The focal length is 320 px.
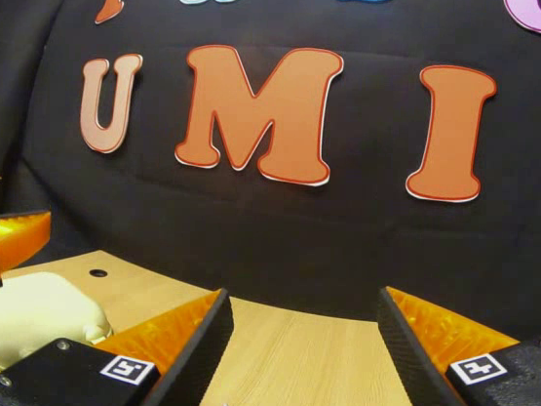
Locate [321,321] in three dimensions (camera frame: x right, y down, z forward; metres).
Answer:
(0.110, 0.320, 0.682)

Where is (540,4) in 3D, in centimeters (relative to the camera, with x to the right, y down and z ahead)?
(58.1, -45.9, 34.1)

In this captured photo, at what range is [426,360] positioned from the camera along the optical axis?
84 mm

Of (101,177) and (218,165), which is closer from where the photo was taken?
(218,165)

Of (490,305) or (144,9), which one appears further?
(144,9)

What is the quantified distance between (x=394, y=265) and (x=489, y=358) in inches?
22.60

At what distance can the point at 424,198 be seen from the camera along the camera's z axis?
0.541 m

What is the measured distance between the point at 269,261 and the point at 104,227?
50.0cm

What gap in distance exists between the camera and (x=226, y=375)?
47.4 cm

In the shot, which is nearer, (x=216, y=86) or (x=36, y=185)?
(x=216, y=86)

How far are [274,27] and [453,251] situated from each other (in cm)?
65.5

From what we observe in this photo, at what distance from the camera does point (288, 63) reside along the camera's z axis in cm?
56.4

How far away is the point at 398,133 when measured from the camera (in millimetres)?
530

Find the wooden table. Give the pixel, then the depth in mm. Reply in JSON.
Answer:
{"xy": [299, 389], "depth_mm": 448}

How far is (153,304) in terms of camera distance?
26.23 inches

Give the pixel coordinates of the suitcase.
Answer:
(21, 311)

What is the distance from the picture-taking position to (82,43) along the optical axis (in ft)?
2.524

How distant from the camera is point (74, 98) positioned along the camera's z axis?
0.784 m

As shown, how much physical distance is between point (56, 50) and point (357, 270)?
126.6cm
